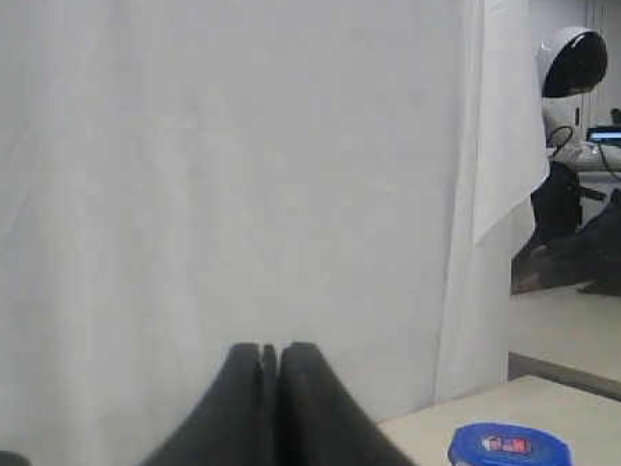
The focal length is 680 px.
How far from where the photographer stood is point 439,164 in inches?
41.56

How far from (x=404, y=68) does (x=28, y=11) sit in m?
0.521

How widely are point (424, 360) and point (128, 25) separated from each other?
2.206ft

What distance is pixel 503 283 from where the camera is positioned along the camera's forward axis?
1.171 m

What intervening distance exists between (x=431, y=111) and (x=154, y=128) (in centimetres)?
45.4

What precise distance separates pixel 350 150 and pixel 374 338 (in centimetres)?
28.1

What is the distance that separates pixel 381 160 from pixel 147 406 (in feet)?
1.511

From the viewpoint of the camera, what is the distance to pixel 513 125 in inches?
42.53

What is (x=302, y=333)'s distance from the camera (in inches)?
36.18

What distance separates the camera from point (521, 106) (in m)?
1.083

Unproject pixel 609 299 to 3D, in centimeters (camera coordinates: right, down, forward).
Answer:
(81.3, 18.3, 191.3)

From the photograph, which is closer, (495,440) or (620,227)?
(495,440)

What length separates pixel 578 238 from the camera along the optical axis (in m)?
2.142

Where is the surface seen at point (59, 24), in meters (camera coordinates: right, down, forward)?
(-0.248, -0.205, 0.672)

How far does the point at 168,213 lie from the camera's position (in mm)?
771

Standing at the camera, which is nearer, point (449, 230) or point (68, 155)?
point (68, 155)

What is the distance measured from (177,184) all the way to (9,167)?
0.598 ft

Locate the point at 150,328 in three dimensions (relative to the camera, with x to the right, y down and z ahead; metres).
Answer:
(-0.183, 0.110, 0.774)

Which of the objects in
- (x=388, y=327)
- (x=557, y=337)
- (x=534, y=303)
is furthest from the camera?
(x=534, y=303)

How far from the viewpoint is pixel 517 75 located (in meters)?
1.070

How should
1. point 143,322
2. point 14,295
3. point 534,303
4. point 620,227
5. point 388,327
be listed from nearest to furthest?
point 14,295
point 143,322
point 388,327
point 534,303
point 620,227

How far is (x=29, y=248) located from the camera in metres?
0.678

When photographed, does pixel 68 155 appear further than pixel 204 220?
No
